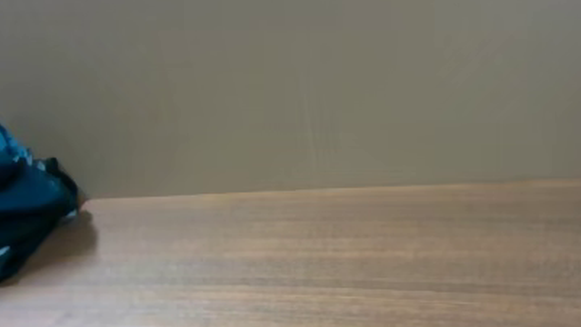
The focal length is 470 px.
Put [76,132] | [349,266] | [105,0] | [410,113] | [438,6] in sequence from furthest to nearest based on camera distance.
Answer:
[76,132]
[105,0]
[410,113]
[438,6]
[349,266]

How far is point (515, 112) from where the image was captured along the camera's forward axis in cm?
53.8

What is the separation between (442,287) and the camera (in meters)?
0.41

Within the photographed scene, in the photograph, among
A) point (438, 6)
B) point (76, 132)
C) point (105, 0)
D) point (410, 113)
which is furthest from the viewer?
point (76, 132)

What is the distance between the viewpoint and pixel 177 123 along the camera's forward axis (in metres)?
0.70

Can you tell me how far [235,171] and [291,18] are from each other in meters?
0.24

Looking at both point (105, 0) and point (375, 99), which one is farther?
point (105, 0)

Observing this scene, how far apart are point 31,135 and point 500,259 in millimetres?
734

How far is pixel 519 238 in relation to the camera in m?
0.45

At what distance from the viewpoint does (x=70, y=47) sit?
2.313ft

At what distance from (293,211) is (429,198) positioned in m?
0.17

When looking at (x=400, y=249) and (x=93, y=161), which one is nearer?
(x=400, y=249)

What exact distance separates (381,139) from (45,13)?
494mm

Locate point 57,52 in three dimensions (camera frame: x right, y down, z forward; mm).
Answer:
(-330, -156, 716)

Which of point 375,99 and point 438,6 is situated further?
point 375,99

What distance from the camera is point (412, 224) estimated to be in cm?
52.0

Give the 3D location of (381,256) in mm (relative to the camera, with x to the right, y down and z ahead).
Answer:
(95, 96, 473)

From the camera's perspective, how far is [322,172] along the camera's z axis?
65.7 centimetres

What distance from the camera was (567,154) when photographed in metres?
0.54

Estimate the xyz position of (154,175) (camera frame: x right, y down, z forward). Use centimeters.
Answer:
(-20.9, 2.1, 75.4)

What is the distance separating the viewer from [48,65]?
2.401ft

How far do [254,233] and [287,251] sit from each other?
0.228ft

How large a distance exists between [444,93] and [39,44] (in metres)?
0.57
